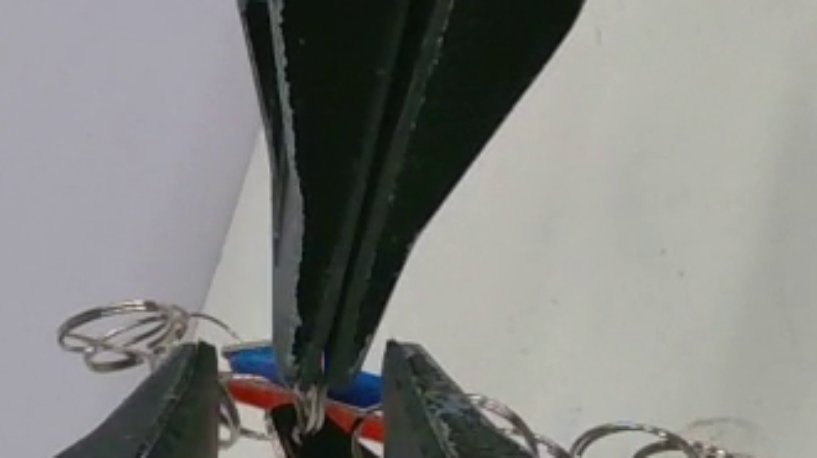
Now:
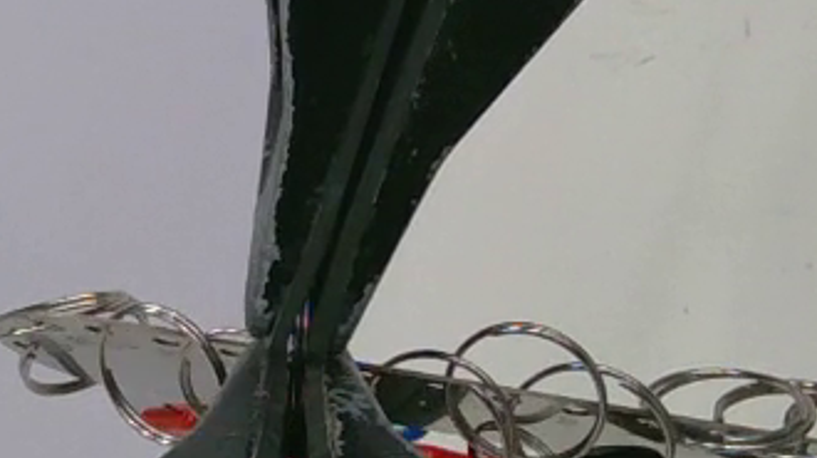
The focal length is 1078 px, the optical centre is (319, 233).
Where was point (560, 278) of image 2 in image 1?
[437, 279]
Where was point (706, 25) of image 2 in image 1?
hidden
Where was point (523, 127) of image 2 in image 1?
hidden
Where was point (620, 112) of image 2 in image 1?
hidden
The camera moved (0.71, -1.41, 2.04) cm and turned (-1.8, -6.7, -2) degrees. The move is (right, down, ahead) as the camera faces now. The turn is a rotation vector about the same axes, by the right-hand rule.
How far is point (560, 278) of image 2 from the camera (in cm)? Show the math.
Same point in image 1: (437, 279)
Lens distortion: small
Corrected for the turn = (437, 279) rotated by (1.8, 6.7, 2) degrees = (566, 252)
Shift in y = 252 - 278 = -26 px
Pixels from centre = 252 - 233 = 19 px
Depth = (focal length * move down - pixels from centre * move ahead) / shift = (1078 * (-1.41) - 19 * 2.04) / (-26) = (-1519.98 - 38.76) / (-26) = -1558.74 / (-26) = 60.0 cm
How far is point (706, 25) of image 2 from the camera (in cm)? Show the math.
Same point in image 1: hidden, so can't triangulate
Depth ~ 56.2 cm
